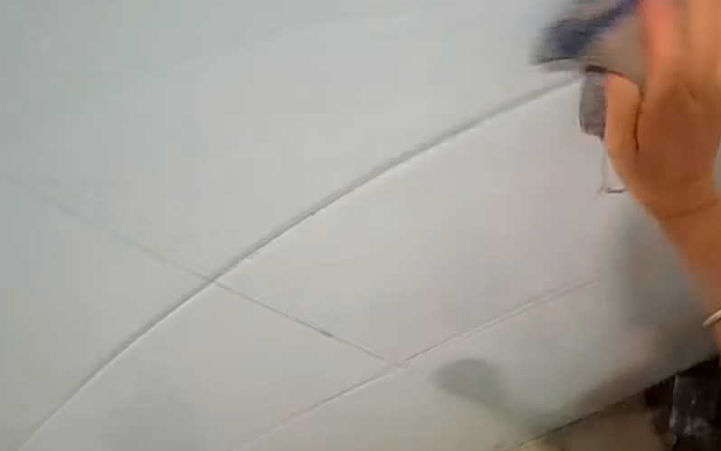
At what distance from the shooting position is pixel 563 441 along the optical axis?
1.31 meters

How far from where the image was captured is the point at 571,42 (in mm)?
251

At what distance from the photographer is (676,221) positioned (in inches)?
11.79

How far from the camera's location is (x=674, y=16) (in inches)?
9.06

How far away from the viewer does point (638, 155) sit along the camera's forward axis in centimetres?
29.1
